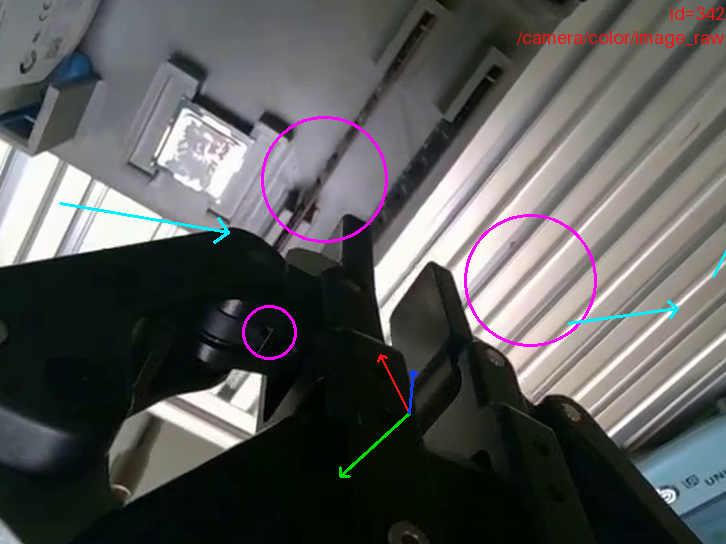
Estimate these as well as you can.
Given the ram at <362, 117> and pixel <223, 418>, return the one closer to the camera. the ram at <362, 117>
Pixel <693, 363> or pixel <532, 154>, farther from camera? pixel <693, 363>
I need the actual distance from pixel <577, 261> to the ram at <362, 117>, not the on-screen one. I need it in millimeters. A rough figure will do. 141 mm
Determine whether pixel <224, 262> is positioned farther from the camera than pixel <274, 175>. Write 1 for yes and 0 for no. 0
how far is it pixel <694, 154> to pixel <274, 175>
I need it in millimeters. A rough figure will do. 210 mm
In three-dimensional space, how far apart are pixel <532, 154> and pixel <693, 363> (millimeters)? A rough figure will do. 171 mm
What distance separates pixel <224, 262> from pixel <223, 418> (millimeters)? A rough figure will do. 280 mm
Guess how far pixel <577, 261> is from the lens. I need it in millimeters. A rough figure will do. 310 mm
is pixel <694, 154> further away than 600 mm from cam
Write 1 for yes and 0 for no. 0
